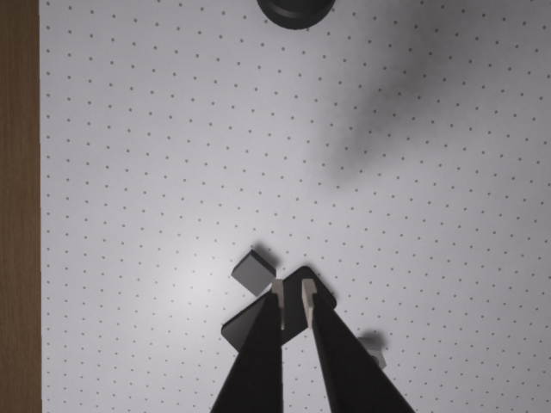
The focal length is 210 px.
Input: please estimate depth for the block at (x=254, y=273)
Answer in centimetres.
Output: 24 centimetres.
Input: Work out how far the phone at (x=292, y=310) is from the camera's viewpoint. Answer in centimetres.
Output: 26 centimetres.
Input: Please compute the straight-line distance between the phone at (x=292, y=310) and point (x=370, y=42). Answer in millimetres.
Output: 321 millimetres.
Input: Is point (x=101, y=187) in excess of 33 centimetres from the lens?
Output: Nope.
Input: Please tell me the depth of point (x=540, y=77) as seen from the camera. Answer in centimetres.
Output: 23 centimetres.
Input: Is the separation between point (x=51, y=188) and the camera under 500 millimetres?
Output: Yep.
